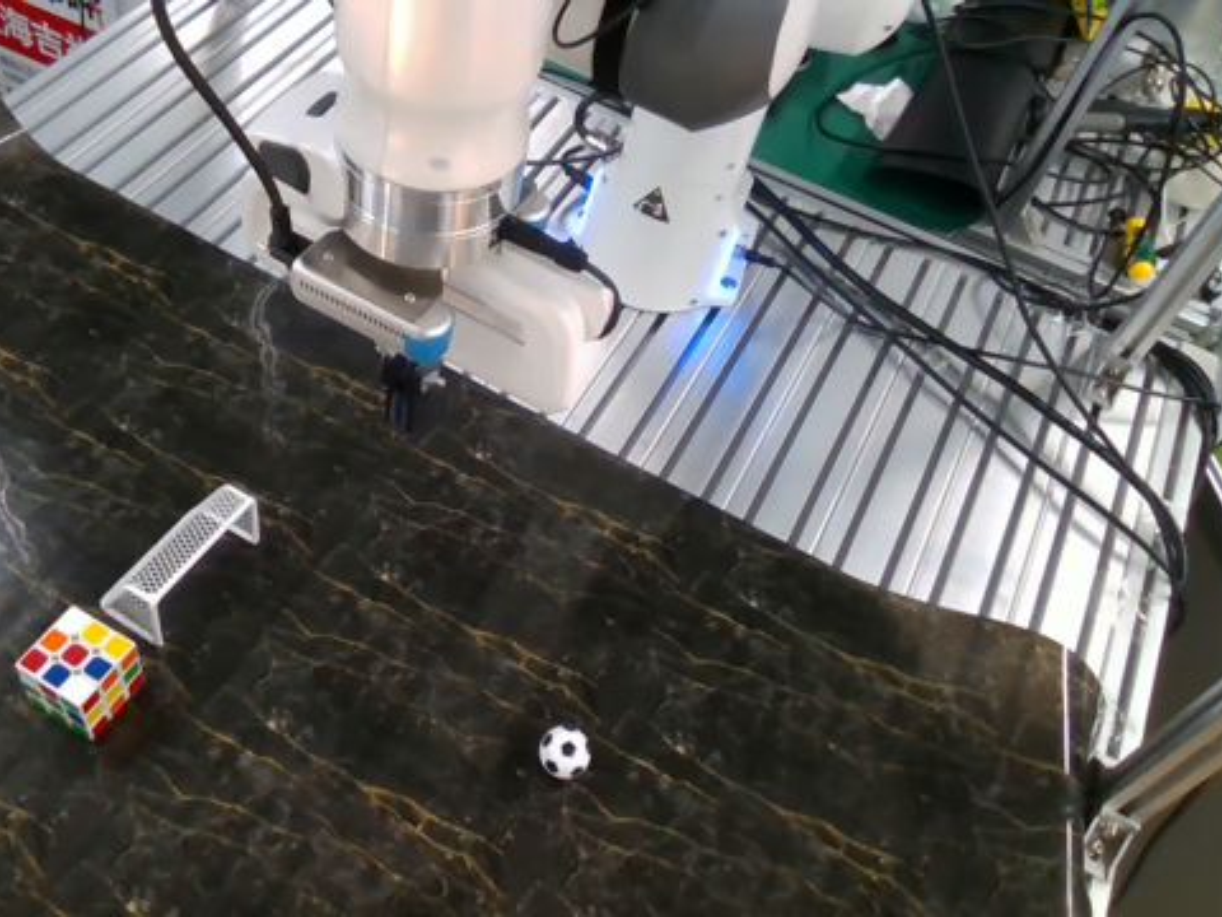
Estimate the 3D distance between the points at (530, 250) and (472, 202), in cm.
4.3
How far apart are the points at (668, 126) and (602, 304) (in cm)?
51.4
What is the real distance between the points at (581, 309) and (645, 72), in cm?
10.9
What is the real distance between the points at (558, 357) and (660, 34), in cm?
15.1
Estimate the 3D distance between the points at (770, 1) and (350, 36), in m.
0.167
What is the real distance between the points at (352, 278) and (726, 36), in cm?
22.2
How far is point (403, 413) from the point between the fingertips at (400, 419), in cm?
2.2
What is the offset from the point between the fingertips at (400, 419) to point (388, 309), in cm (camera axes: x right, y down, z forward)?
0.0, -5.3, -9.5
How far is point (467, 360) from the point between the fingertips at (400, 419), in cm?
11.2
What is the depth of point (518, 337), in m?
0.555
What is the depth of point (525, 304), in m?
0.533
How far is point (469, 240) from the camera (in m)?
0.518
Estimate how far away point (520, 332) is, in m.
0.547
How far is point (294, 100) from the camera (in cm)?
54.4
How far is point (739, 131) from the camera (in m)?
0.978
